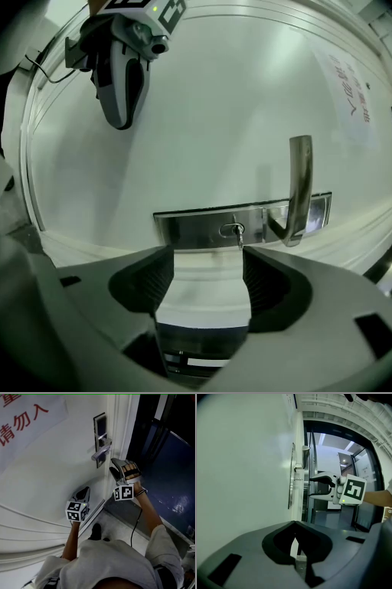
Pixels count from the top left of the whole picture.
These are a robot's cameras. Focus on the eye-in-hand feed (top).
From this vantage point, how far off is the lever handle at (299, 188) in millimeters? 93
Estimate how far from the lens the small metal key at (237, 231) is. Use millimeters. 166
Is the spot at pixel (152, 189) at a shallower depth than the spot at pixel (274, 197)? Nope.
